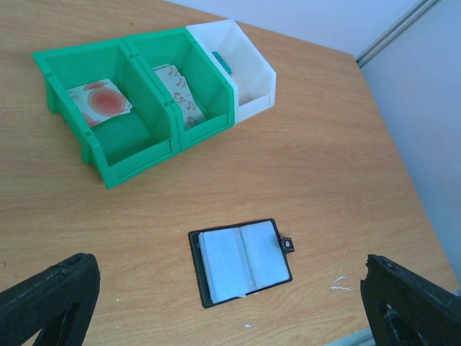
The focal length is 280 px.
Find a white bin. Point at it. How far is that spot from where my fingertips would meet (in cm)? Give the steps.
Where the fingertips would meet: pixel (230, 270), depth: about 9.5 cm
White bin: pixel (252, 79), depth: about 56.8 cm
Ahead = object depth - fingertip depth = 56.8 - 9.5 = 47.3 cm
Right of the fingertips: about 4.8 cm
Down from the fingertips: about -21.8 cm
Distance = sqrt(ahead^2 + right^2 + down^2) = sqrt(47.3^2 + 4.8^2 + (-21.8)^2) = 52.3 cm
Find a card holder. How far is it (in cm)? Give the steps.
Position in the image: (252, 266)
Edge pixels: (237, 224), (251, 294)
Span in the image = sqrt((251 - 237)^2 + (294 - 224)^2) = 71 px
Physical span: about 10.2 cm
Distance = focal length * physical span / span in the image = 280 * 10.2 / 71 = 40.2 cm
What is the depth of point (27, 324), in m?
0.063
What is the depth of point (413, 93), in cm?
76.9
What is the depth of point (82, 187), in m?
0.372
